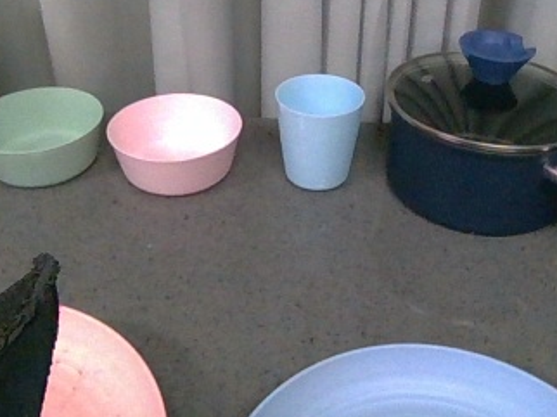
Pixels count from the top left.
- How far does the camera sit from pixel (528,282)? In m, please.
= 0.511
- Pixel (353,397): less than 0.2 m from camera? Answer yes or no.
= no
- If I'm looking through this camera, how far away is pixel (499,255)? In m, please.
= 0.536
